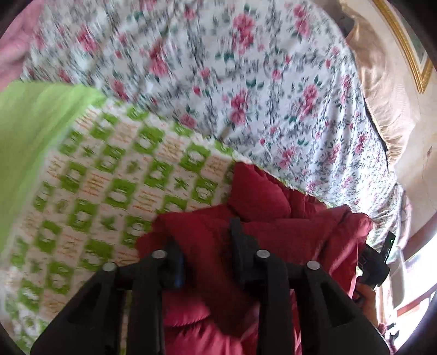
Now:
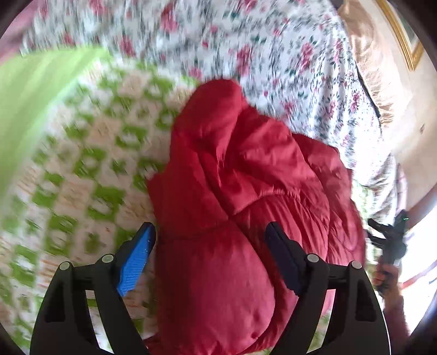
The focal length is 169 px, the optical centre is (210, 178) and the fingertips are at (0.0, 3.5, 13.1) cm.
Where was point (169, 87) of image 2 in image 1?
[159, 138]
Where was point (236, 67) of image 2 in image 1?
[231, 115]
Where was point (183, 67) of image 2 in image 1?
[175, 114]
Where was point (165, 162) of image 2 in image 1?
[151, 220]
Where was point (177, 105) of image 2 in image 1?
[167, 158]
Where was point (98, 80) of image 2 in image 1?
[90, 127]
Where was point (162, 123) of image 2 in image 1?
[151, 179]
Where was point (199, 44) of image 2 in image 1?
[191, 90]
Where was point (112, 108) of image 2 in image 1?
[103, 160]
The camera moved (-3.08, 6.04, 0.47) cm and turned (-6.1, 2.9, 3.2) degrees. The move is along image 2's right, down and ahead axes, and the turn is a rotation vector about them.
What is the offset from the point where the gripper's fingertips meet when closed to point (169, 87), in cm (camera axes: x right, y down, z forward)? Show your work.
Same point in image 1: (159, 138)
Lens distortion: too large to triangulate
Depth ~ 23.3 cm
Right of the camera ~ -6.6 cm
Down from the camera ~ -14.4 cm
Offset = (right, down, depth) - fingertips = (-6.6, -14.4, 23.3) - (0.0, 3.5, 13.1) = (-6.6, -17.9, 10.2) cm
Would closing now pinch that exact spot? no
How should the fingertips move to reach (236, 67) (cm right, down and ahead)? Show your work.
Same point in image 1: (231, 115)
Lens distortion: too large to triangulate
Depth ~ 24.0 cm
Right of the camera ~ 4.5 cm
Down from the camera ~ -19.1 cm
Offset = (right, down, depth) - fingertips = (4.5, -19.1, 24.0) - (0.0, 3.5, 13.1) = (4.5, -22.6, 10.9) cm
Would closing now pinch that exact spot? no
